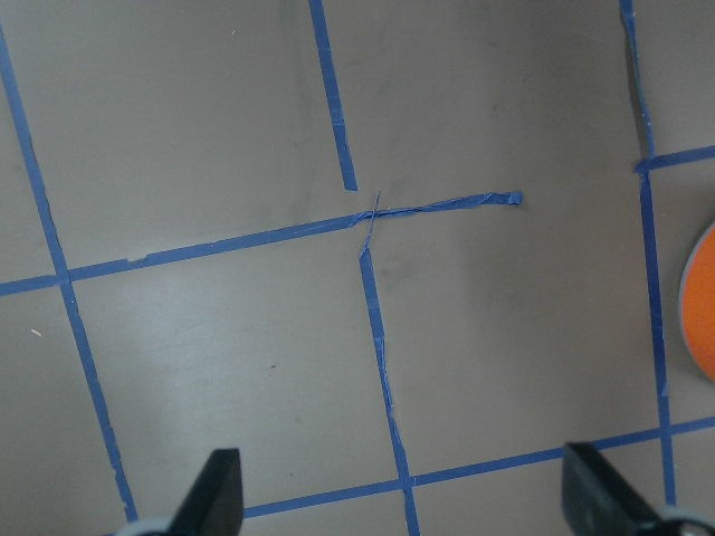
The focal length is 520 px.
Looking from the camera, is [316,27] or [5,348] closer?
[316,27]

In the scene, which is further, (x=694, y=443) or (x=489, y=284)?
(x=694, y=443)

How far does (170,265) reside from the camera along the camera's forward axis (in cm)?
42.3

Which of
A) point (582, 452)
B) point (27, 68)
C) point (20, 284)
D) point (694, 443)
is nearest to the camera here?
point (582, 452)

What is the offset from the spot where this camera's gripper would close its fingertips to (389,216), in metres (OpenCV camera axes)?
(0.013, -0.102, 0.262)

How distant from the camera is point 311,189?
1.368ft

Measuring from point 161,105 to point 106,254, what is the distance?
5.00 inches

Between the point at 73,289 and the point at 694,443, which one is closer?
the point at 73,289

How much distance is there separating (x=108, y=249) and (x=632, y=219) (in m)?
0.430

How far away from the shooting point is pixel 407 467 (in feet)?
1.500

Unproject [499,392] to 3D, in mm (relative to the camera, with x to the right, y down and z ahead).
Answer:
(122, 106, 449)

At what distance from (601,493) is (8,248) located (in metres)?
0.456

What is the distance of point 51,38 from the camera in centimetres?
39.3

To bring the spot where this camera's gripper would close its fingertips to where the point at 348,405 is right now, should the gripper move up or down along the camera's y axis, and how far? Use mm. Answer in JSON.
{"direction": "down", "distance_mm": 59}

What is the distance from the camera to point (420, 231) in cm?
42.5

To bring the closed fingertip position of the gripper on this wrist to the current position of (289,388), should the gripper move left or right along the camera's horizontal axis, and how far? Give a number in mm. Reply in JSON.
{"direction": "left", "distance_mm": 71}

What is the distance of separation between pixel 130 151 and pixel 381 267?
0.722ft

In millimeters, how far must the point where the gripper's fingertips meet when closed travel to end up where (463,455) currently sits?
325

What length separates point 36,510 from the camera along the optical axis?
0.453 meters

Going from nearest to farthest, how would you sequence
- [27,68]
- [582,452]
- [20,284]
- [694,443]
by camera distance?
[582,452], [27,68], [20,284], [694,443]

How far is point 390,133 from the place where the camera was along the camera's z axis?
0.412 metres

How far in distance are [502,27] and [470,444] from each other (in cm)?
34.7

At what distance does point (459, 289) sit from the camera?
1.422 ft

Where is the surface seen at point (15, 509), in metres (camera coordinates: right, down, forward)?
(-0.303, 0.211, 0.452)

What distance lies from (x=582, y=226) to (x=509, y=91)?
12.5 centimetres

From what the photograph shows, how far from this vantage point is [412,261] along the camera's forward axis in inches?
16.87

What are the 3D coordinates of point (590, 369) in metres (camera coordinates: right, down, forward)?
(0.200, 0.086, 0.448)
